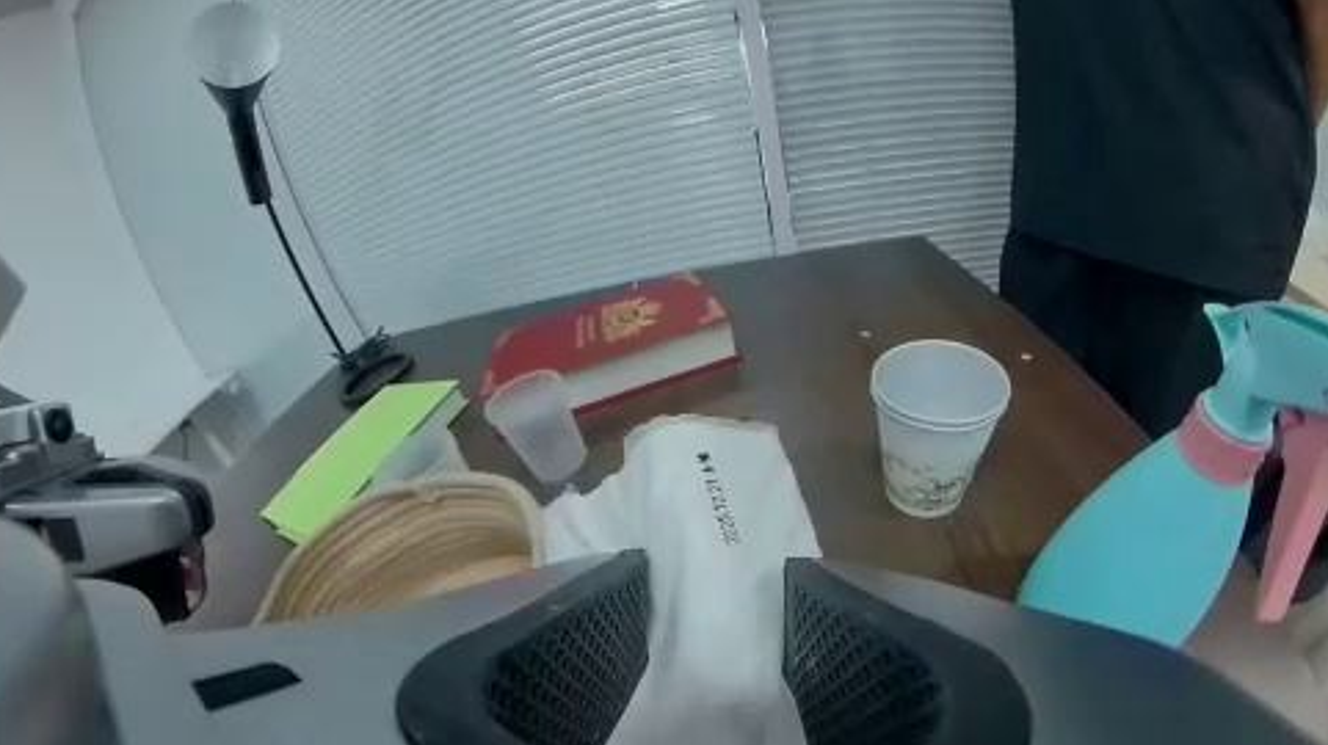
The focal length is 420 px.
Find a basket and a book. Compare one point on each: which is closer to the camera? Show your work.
Basket: at (432, 536), depth ≈ 22.9 cm
Book: at (666, 329), depth ≈ 41.6 cm
Depths: 22.9 < 41.6
Answer: basket
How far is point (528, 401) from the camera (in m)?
0.34
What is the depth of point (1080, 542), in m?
0.13
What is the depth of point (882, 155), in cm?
67.8
